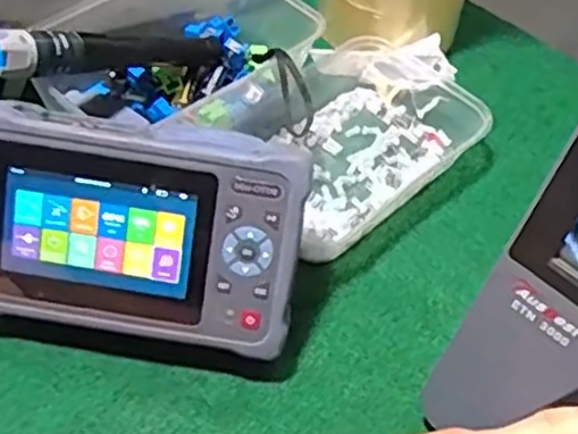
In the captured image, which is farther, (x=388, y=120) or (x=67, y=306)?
(x=388, y=120)

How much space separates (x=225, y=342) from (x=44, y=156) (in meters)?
0.13

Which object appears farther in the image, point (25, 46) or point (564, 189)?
point (25, 46)

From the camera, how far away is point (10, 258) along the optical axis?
1.262 ft

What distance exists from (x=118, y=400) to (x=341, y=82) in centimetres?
28.2

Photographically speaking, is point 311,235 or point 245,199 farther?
point 311,235

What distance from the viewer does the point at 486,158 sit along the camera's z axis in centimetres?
51.7

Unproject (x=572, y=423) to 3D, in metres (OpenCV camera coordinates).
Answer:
(0.108, 0.079, 0.293)

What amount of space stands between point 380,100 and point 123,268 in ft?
0.80

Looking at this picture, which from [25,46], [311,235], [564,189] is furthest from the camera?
[311,235]

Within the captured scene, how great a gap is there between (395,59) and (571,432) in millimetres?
326

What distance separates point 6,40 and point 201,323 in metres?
0.18

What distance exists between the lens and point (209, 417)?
1.271 feet

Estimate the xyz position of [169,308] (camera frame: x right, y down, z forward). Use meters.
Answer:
(-0.061, 0.047, 0.391)

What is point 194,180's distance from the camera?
374 mm

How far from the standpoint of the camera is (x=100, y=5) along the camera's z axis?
19.82 inches

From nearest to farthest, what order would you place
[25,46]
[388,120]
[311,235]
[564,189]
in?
[564,189] < [25,46] < [311,235] < [388,120]

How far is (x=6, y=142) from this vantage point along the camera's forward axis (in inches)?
14.58

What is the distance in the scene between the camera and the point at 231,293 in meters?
0.38

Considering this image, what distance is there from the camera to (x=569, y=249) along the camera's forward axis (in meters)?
0.31

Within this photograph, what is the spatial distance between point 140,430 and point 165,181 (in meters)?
0.12

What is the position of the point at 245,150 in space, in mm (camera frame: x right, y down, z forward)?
(-21, -32, 374)

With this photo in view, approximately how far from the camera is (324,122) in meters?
0.53
